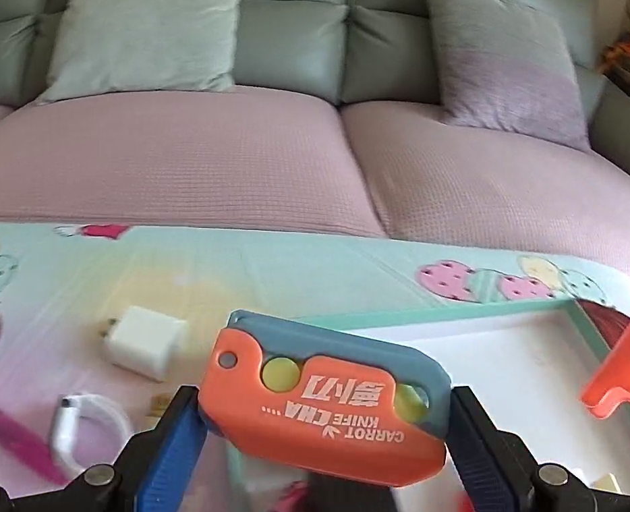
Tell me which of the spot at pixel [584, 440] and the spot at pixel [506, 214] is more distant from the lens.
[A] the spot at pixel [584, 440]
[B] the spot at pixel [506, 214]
B
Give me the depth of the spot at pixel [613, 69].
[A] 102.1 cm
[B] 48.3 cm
A
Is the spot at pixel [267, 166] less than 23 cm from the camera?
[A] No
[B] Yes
A
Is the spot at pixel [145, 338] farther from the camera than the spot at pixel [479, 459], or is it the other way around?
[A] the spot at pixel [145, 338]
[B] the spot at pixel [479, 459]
A
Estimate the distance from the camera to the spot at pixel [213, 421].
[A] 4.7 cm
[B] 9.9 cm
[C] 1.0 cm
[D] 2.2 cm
B
